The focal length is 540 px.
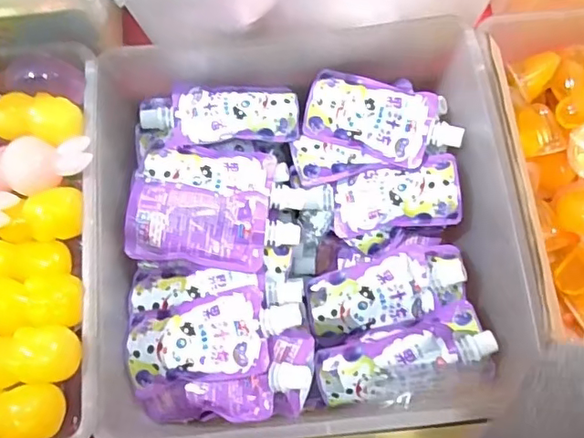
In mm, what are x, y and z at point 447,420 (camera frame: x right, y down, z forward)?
(97, 125, 333)

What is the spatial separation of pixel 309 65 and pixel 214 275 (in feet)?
0.647

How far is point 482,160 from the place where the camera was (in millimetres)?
419

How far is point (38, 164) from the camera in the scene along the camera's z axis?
379mm

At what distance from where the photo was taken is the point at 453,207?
16.89 inches

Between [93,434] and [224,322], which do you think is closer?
[93,434]

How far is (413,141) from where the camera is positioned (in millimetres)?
448

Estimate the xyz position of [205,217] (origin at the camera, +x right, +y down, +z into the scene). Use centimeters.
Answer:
(-6.5, -0.1, 41.4)

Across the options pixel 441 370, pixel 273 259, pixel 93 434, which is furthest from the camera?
pixel 273 259

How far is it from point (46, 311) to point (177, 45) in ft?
0.721

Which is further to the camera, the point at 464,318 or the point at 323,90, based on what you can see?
the point at 323,90

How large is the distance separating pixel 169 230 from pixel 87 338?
0.321 feet

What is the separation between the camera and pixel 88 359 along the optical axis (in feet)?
1.129

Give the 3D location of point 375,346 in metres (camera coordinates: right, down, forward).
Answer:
(0.062, 0.094, 0.397)

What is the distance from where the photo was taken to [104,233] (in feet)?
1.264

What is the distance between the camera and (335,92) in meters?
0.445

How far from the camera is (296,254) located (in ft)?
1.522

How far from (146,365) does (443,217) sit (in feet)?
0.833

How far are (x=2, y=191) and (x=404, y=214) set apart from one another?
0.298 meters

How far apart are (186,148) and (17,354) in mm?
197

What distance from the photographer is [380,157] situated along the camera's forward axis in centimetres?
45.4

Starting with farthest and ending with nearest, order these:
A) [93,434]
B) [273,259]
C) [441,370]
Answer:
1. [273,259]
2. [441,370]
3. [93,434]

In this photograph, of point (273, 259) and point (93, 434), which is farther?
point (273, 259)
